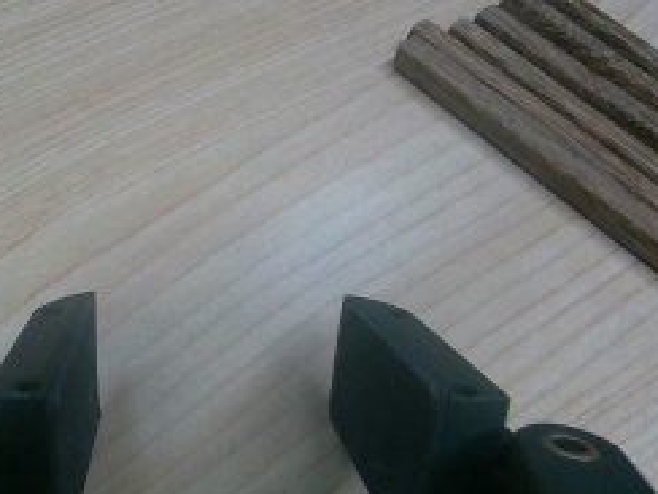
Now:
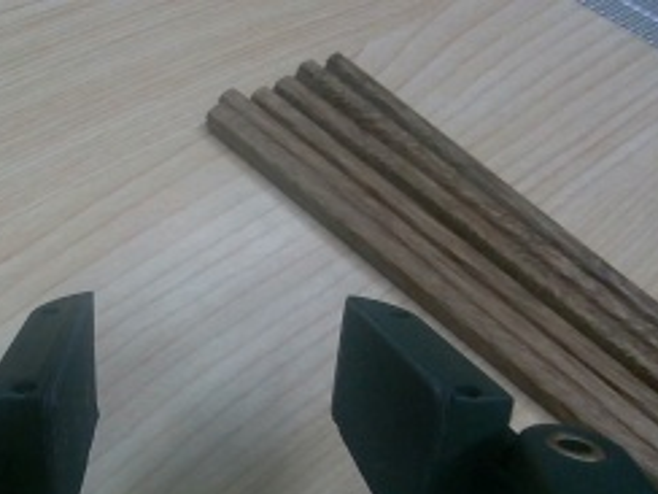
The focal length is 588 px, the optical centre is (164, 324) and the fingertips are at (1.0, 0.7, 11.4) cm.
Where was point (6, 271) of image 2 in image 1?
[170, 223]
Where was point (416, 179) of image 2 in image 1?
out of view
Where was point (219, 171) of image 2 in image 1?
[412, 116]
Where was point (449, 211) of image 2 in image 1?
out of view
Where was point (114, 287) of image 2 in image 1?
[295, 247]
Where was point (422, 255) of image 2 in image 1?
out of view
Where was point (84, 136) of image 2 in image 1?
[249, 72]
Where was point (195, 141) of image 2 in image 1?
[380, 81]
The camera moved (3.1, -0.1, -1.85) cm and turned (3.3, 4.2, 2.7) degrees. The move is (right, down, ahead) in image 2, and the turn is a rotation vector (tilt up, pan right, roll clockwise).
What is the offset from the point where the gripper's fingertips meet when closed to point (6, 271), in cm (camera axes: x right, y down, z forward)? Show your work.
Match in image 1: (170, 223)
Lens distortion: small
With the camera's turn undone = (170, 223) rotated by (-3.3, -4.2, -2.7) degrees = (123, 258)
Disparity in x = 123 − 6 = 117 px
Pixels from centre = 123 − 164 = -41 px
Depth = (focal length × move right − pixels from centre × move ahead) / disparity = (588 × 3.1 − (-41) × (-1.85)) / 117 = (1822.8 − 75.85) / 117 = 1746.95 / 117 = 14.9 cm
Right of the camera = (x − centre x) × depth / focal length = (6 − 164) × 14.9 / 588 = -4.0 cm
Down from the camera = (y − centre y) × depth / focal length = (271 − 324) × 14.9 / 588 = -1.3 cm
Offset = (right, down, depth) − fingertips = (-4.0, -1.3, 14.9) − (1.0, 0.7, 11.4) = (-5.0, -2.0, 3.5) cm
If I closed now, would that point be between the fingertips? no
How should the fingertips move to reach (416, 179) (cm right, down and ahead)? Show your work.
Match in image 1: out of view, so can't triangulate
Estimated depth ≈ 15.5 cm
Right of the camera = (x − centre x) × depth / focal length = (416 − 164) × 15.5 / 588 = 6.6 cm
Down from the camera = (y − centre y) × depth / focal length = (179 − 324) × 15.5 / 588 = -3.8 cm
Offset = (right, down, depth) − fingertips = (6.6, -3.8, 15.5) − (1.0, 0.7, 11.4) = (5.6, -4.5, 4.1) cm
If I closed now, would that point be between the fingertips? no
